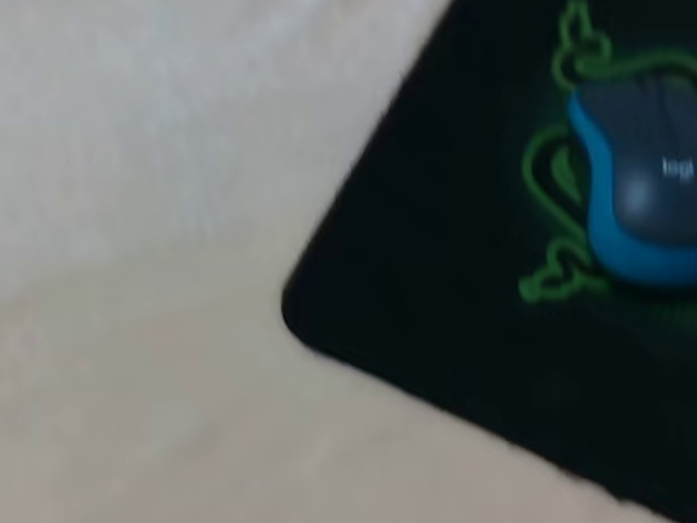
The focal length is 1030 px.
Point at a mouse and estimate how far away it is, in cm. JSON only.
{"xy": [660, 176], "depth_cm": 36.6}
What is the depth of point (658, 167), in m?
0.37
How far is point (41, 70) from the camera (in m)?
0.43
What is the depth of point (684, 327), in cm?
38.1
